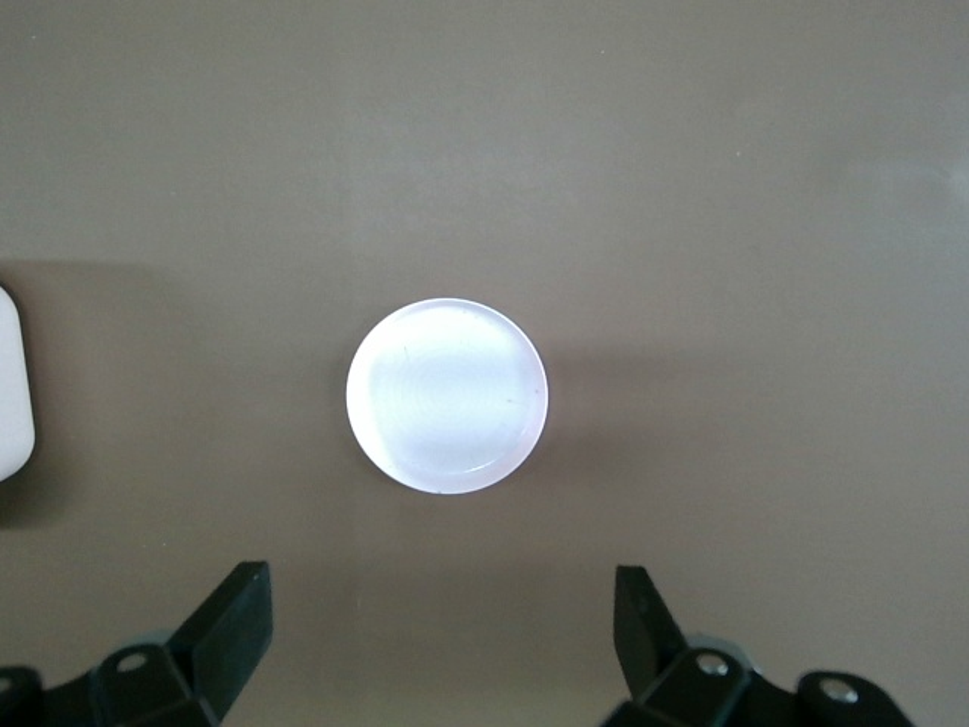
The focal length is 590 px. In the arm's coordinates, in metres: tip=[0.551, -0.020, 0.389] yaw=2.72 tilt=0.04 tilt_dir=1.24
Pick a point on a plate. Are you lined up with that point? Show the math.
Plate: at (445, 382)
Spot straight below the gripper: (470, 366)
Offset right in the picture ≈ -0.024 m
Offset up in the picture ≈ -0.015 m
Picture right, in the arm's axes = (cos(yaw), sin(yaw)) = (cos(2.72), sin(2.72)) = (-0.912, 0.409)
Picture up, in the arm's axes = (-sin(yaw), cos(yaw)) = (-0.409, -0.912)
Move = offset right × picture right + offset up × picture up = -0.024 × (-0.912, 0.409) + (-0.015) × (-0.409, -0.912) = (0.028, 0.004) m
Goal = tip + move = (0.551, -0.020) + (0.028, 0.004) = (0.579, -0.016) m
Distance to move = √(0.028² + 0.004²) = 0.028 m
Lined up (within 0.02 m)? 0.028 ≥ 0.02, so no
